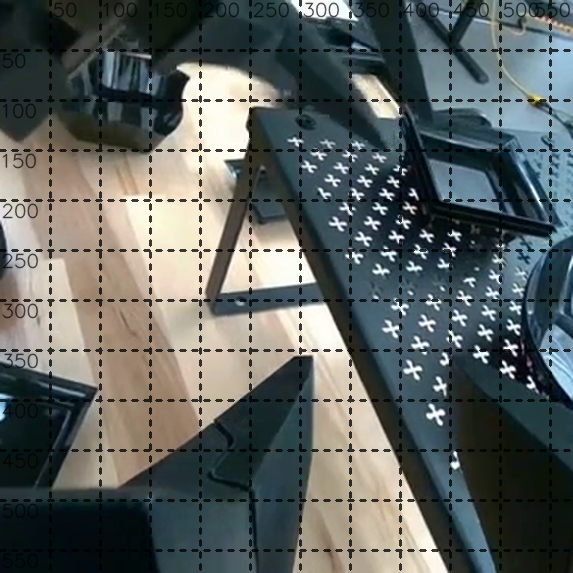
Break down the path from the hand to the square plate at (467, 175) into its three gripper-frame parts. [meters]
0.049 m to the right, 0.020 m up, 0.147 m forward.
